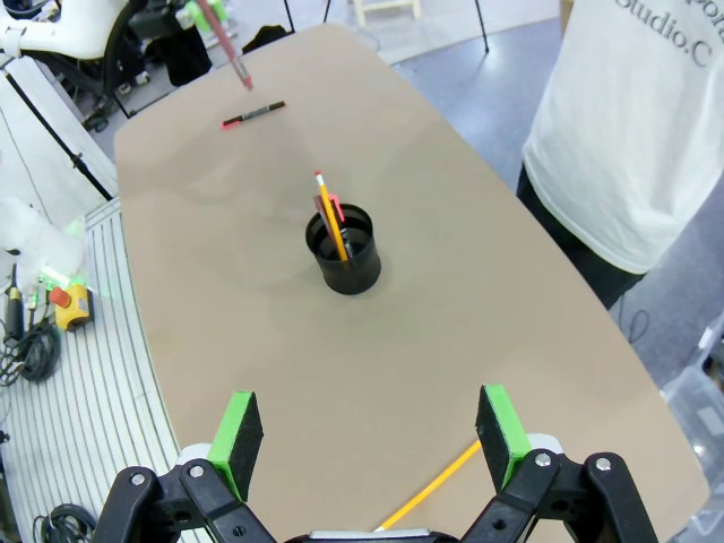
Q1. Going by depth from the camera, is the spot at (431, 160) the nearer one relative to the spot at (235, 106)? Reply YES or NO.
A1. YES

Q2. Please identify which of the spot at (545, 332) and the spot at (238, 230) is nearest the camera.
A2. the spot at (545, 332)

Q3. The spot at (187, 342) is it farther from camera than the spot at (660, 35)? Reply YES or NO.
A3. YES

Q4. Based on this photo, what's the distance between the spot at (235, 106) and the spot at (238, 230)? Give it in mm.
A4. 317 mm

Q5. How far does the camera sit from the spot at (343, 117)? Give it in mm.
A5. 707 mm

